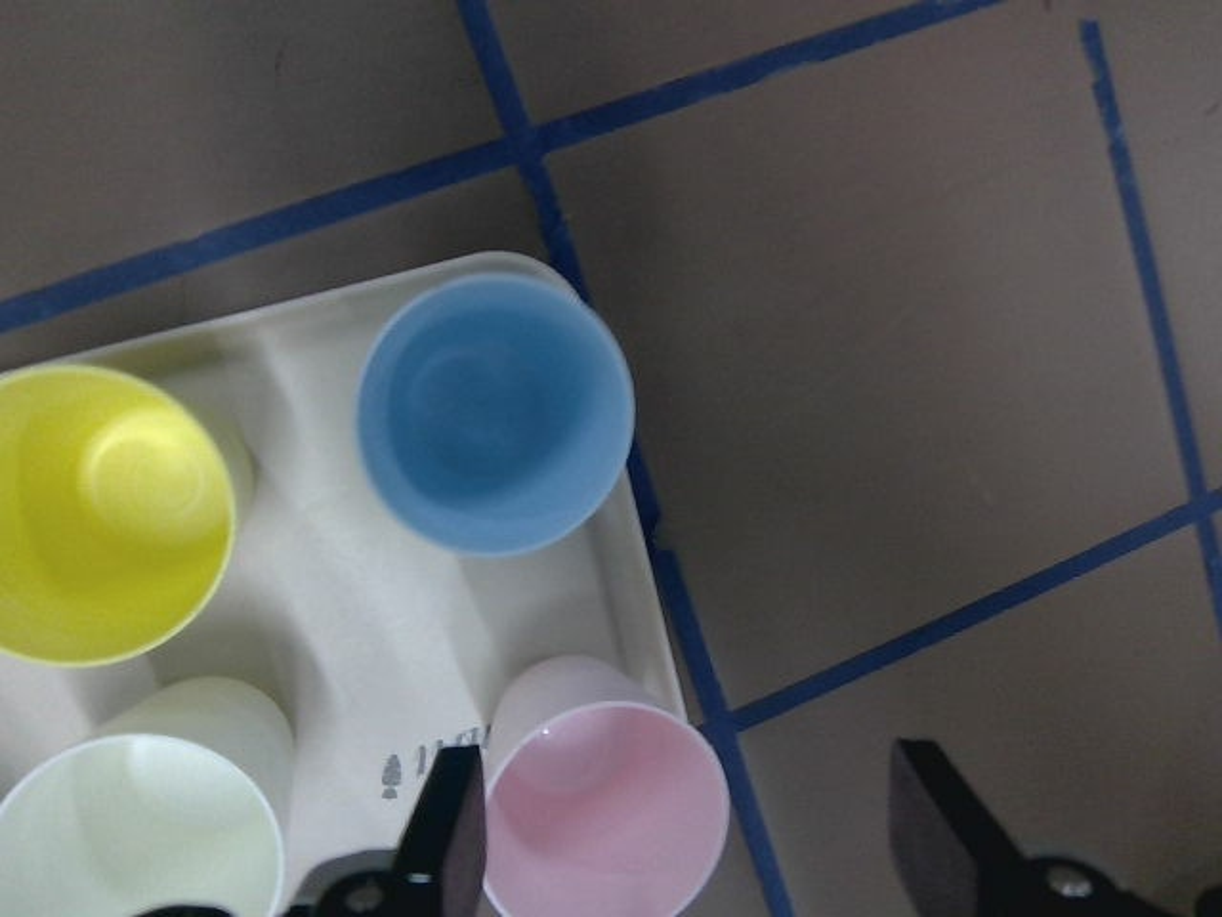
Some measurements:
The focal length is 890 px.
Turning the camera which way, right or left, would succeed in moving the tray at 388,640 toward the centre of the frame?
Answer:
left
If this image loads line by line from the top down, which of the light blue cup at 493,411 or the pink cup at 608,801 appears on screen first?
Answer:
the light blue cup
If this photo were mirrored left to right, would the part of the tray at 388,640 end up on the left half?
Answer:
no
